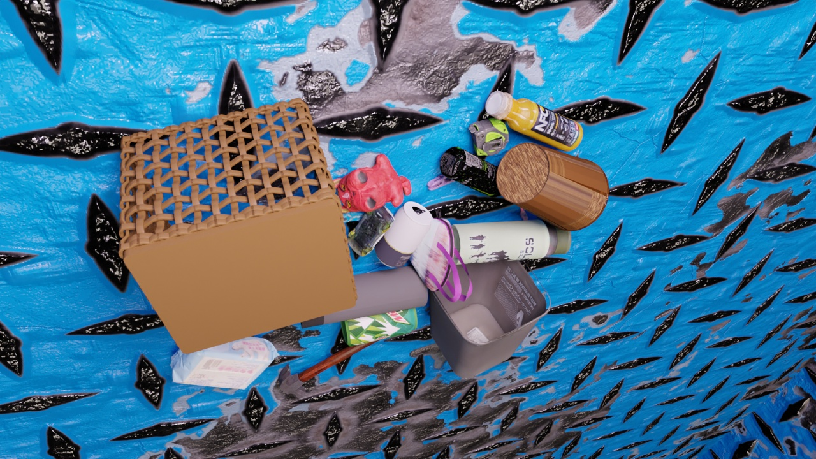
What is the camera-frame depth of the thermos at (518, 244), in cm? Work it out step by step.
Opposite edges: (455, 244), (571, 237)
Actual size across the line of sight ≈ 22.1 cm
Size in the image = √((571 - 455)² + (244 - 237)²) = 116 px
Focal length ≈ 580 px
Depth = focal length · actual size / size in the image = 580 · 22.1 / 116 = 110.5 cm
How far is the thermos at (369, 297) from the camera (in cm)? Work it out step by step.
Opposite edges: (301, 322), (428, 298)
Actual size across the line of sight ≈ 24.4 cm
Size in the image = √((428 - 301)² + (322 - 298)²) = 129 px
Depth = focal length · actual size / size in the image = 580 · 24.4 / 129 = 109.7 cm
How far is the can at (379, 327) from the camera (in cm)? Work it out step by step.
Opposite edges: (343, 334), (417, 320)
Actual size across the line of sight ≈ 15.3 cm
Size in the image = √((417 - 343)² + (334 - 320)²) = 75 px
Depth = focal length · actual size / size in the image = 580 · 15.3 / 75 = 118.3 cm
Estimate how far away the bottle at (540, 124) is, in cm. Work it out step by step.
Opposite edges: (487, 99), (581, 141)
Actual size across the line of sight ≈ 16.5 cm
Size in the image = √((581 - 487)² + (141 - 99)²) = 103 px
Depth = focal length · actual size / size in the image = 580 · 16.5 / 103 = 92.9 cm
